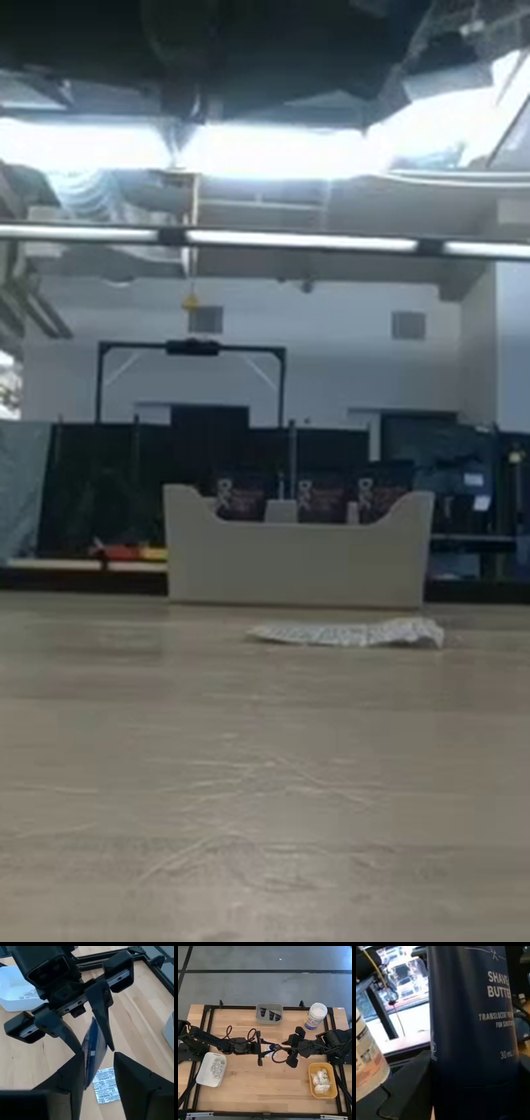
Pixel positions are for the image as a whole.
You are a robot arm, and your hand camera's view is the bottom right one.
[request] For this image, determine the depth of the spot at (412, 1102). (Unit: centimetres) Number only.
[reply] 7
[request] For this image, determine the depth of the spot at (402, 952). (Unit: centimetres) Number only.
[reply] 318
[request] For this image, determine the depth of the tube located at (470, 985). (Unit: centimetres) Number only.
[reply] 9
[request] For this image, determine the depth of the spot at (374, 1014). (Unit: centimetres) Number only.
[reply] 285
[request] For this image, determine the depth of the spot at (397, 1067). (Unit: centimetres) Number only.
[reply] 62
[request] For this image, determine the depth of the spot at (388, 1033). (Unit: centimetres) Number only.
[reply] 265
